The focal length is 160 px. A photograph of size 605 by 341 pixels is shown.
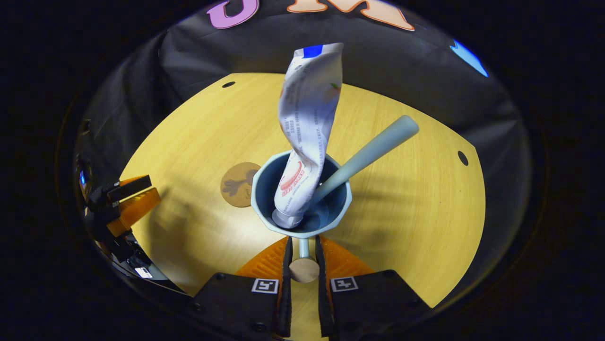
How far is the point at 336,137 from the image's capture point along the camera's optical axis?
10.26 inches

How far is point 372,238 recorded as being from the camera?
0.560 feet

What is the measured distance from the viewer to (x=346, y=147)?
24.8cm

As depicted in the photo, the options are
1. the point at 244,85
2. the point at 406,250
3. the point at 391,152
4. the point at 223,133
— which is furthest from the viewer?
the point at 244,85

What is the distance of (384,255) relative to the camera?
156mm

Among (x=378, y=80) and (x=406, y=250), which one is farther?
(x=378, y=80)

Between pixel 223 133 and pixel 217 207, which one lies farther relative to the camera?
pixel 223 133

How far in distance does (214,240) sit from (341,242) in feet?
0.587

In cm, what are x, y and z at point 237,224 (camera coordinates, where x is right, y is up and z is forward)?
(-9.1, -7.9, 19.0)

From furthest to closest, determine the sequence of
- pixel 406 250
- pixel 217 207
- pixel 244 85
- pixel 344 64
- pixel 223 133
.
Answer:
1. pixel 244 85
2. pixel 344 64
3. pixel 223 133
4. pixel 217 207
5. pixel 406 250

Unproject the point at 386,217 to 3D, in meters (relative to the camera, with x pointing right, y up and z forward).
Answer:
(0.119, -0.068, 0.183)

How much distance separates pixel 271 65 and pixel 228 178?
0.506m

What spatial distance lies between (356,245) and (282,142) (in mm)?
216

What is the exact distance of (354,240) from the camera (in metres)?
0.172

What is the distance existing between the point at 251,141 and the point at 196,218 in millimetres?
180

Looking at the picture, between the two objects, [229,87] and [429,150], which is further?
[229,87]

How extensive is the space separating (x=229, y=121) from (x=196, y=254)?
0.314 m

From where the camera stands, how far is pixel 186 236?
0.176m

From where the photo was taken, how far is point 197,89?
1.770 ft

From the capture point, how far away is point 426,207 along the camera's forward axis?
0.183 m

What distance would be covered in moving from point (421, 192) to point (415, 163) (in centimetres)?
6.6

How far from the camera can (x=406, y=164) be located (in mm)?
226

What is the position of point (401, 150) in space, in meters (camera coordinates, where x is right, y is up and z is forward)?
(0.188, 0.052, 0.241)
